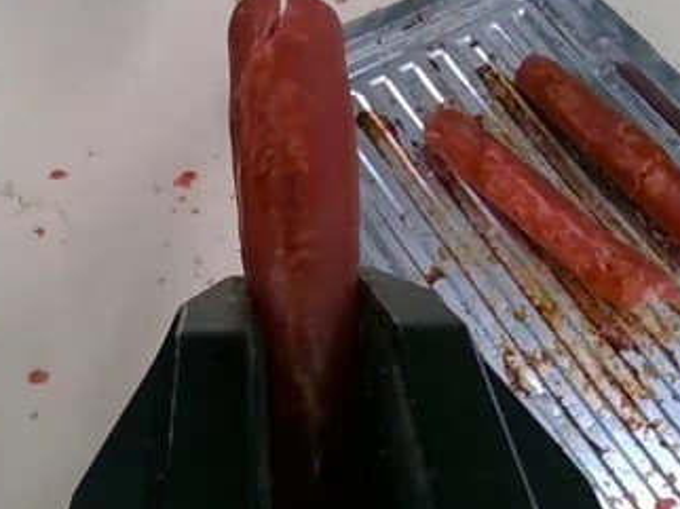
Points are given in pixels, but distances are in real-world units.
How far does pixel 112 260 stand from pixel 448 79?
133 millimetres

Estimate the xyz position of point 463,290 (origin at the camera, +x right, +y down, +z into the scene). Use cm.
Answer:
(3.7, 1.1, 26.1)

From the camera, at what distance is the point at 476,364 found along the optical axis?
0.242 ft

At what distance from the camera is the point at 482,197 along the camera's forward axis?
0.274 meters

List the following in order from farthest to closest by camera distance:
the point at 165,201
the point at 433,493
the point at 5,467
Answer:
1. the point at 165,201
2. the point at 5,467
3. the point at 433,493

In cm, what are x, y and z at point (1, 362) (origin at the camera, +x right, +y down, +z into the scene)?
(-11.0, 3.5, 26.2)

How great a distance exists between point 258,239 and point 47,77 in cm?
25.1

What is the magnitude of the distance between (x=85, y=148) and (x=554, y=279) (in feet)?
0.551

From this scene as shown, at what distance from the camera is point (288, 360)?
0.082 metres

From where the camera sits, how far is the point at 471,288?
262mm

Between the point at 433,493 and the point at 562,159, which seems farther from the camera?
the point at 562,159

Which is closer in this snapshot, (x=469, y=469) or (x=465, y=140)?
(x=469, y=469)

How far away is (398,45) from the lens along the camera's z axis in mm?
300

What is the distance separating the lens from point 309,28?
99mm

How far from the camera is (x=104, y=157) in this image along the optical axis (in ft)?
0.970

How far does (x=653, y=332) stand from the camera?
10.31 inches

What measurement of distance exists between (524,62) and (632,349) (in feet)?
0.337
